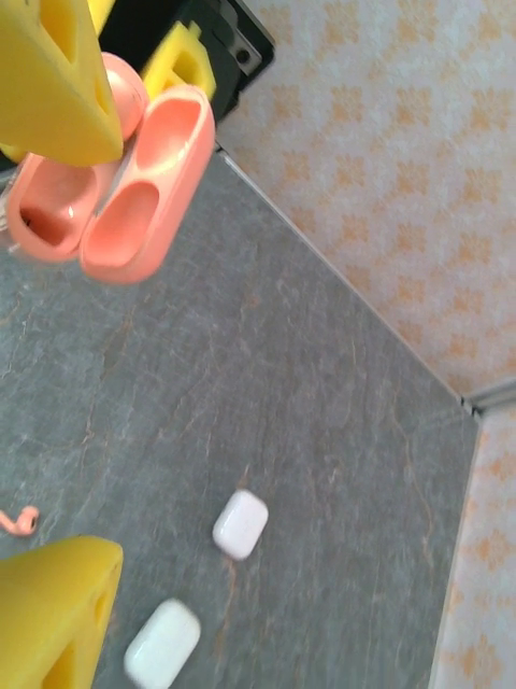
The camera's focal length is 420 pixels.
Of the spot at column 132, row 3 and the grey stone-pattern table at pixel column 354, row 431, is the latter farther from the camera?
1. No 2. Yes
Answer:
2
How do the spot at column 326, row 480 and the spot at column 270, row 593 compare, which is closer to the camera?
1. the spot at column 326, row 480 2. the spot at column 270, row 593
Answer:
2
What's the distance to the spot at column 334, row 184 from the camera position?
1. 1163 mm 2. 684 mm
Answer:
2
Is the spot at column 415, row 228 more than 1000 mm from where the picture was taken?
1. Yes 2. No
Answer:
2
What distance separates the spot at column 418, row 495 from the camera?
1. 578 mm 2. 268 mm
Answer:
1
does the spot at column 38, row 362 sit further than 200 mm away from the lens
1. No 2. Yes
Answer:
2
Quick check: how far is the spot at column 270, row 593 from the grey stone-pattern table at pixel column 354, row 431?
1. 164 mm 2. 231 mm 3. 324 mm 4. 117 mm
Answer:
2
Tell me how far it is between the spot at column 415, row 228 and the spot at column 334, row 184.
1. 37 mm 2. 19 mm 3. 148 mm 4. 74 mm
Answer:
3
